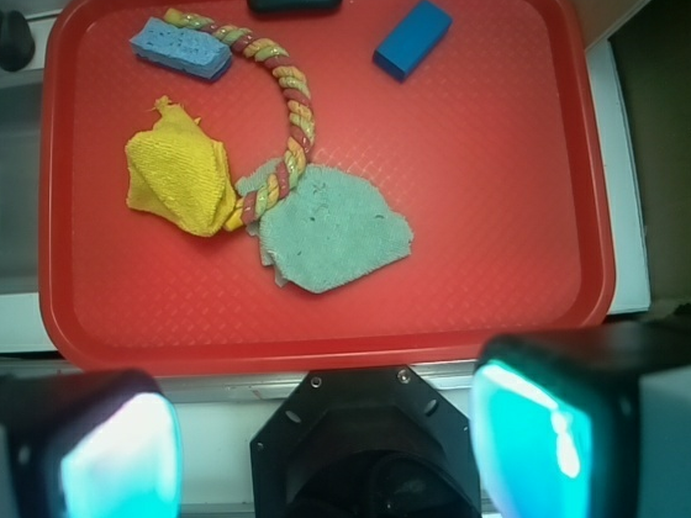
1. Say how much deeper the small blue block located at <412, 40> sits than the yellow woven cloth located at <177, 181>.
~4.8cm
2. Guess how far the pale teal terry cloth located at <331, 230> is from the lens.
~28.7cm
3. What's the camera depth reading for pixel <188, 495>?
~28.6cm
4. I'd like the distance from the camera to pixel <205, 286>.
~28.9cm
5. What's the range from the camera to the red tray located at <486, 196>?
~30.7cm
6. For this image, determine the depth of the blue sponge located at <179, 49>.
~28.5cm
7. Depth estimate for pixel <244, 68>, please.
~30.3cm
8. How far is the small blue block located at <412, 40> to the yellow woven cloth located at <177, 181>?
~20.3cm
